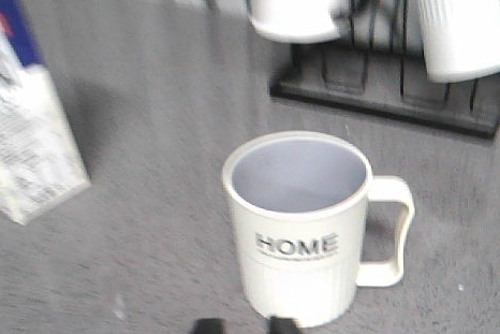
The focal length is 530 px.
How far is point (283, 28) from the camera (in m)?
0.505
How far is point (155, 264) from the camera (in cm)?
40.0
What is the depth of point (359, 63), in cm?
61.6
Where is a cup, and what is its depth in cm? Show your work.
Position in the image: (300, 187)
Endpoints: (306, 131), (341, 314)
Span in pixels = √((341 - 306)² + (314 - 131)²) = 186 px
Actual span ≈ 11.9 cm
Depth = focal length · actual span / span in pixels = 530 · 11.9 / 186 = 33.9 cm
